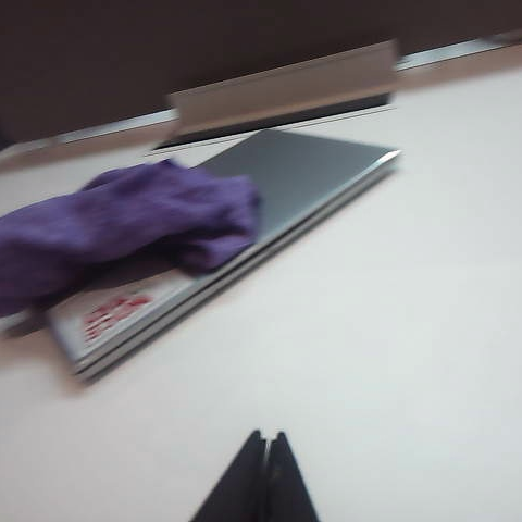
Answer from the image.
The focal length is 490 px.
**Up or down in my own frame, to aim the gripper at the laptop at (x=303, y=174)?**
down

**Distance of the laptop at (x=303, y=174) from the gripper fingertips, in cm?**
40.9

